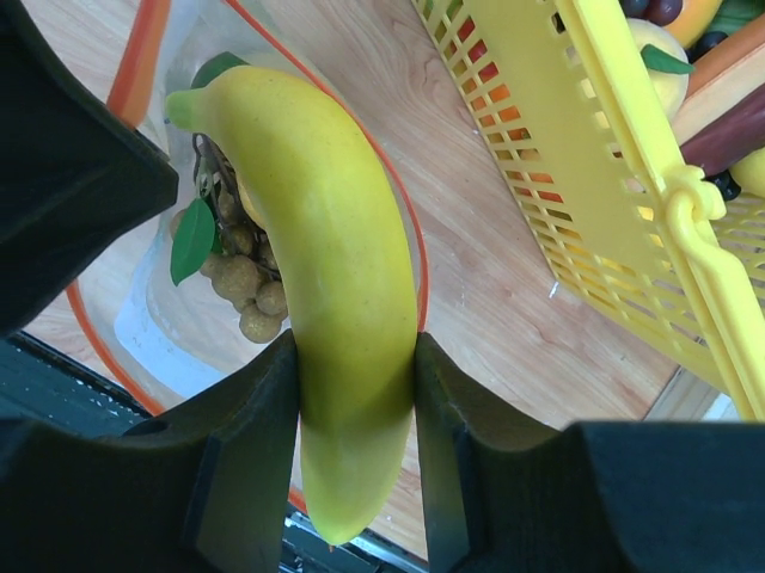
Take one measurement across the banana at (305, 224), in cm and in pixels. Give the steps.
Physical span: about 13.0 cm
Edges: (249, 65), (395, 478)
Span in the image = sqrt((395 - 249)^2 + (478 - 65)^2) = 438 px
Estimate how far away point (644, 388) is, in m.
0.466
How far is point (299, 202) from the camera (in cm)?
11.3
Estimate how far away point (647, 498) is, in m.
0.030
